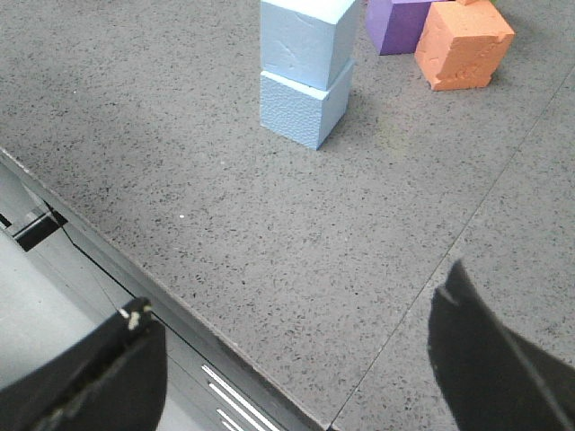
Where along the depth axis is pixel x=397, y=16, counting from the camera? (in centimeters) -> 44.9 cm
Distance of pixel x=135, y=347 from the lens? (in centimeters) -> 9.8 cm
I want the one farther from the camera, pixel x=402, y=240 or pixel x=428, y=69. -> pixel x=428, y=69
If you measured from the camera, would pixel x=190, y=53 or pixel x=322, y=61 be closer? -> pixel x=322, y=61
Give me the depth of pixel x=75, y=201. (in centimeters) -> 35.2 cm
